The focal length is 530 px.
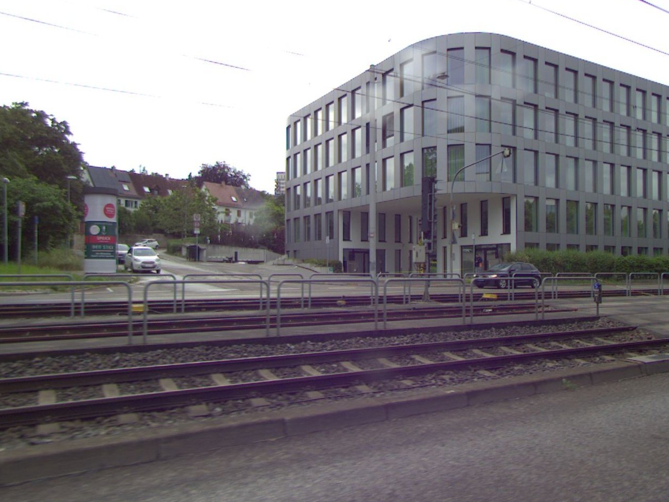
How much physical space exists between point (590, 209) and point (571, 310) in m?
37.1

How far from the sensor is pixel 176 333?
8.00 meters

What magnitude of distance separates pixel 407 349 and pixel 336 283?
18.1 m

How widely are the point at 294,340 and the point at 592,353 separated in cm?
469

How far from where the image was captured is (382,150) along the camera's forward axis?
1780 inches

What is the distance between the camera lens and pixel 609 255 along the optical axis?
38312 millimetres

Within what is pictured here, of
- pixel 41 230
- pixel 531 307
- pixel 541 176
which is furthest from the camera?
pixel 541 176

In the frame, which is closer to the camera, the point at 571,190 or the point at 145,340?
the point at 145,340

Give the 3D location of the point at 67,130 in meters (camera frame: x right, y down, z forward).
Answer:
(-24.04, -10.40, 47.77)

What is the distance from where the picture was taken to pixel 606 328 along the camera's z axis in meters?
11.2

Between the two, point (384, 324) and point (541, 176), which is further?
point (541, 176)

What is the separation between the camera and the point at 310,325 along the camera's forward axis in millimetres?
9329

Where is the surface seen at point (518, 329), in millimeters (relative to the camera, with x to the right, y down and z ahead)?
(3442, 1417, 9865)

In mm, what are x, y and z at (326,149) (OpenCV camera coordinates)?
(-769, -9939, 54054)

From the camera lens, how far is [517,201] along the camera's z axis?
40.8 m

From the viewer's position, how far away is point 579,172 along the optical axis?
146ft

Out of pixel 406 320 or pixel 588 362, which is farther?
pixel 406 320

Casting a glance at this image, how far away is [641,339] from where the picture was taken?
30.4 feet

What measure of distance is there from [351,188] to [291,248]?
13.5 metres

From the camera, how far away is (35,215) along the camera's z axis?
28403mm

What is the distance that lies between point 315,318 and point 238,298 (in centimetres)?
563

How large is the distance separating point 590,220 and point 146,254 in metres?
36.5

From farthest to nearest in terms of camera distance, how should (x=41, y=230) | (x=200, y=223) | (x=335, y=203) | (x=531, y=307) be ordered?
1. (x=200, y=223)
2. (x=335, y=203)
3. (x=41, y=230)
4. (x=531, y=307)
